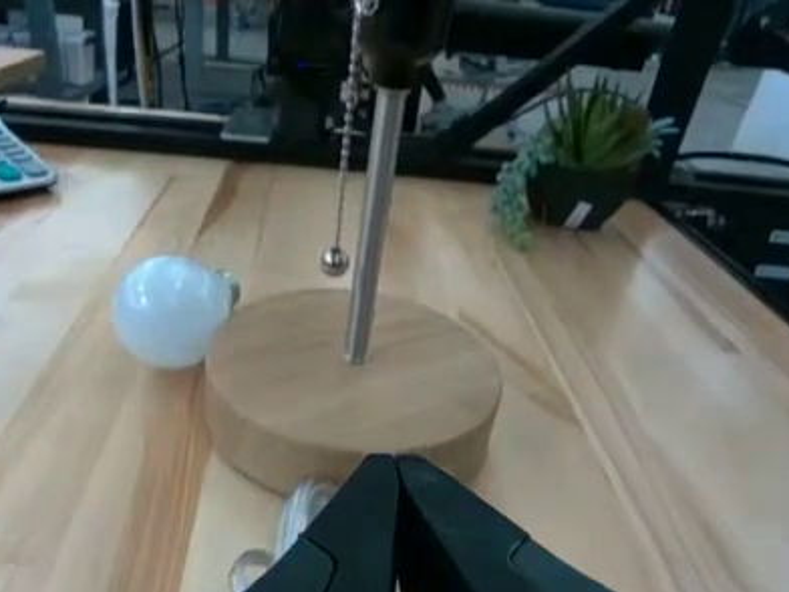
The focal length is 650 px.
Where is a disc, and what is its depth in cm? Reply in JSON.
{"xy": [304, 411], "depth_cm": 27.2}
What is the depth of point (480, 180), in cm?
68.3
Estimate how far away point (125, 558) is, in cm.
24.0
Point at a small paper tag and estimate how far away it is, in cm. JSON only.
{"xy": [582, 208], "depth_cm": 57.1}
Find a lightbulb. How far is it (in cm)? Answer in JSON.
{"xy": [176, 299], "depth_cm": 31.8}
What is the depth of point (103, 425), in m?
0.302
